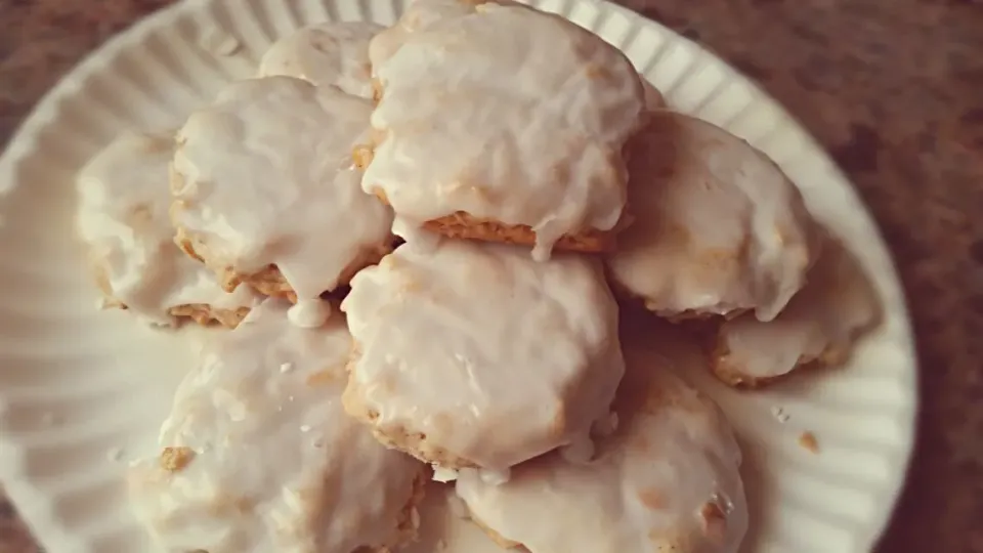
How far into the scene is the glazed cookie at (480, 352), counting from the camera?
33.8 cm.
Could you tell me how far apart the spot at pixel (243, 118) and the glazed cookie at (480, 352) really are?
8.9 cm.
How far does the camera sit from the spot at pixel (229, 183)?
36.2 cm.
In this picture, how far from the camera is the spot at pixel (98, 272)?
38.2 cm.
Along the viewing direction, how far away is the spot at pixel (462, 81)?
35.4 cm.
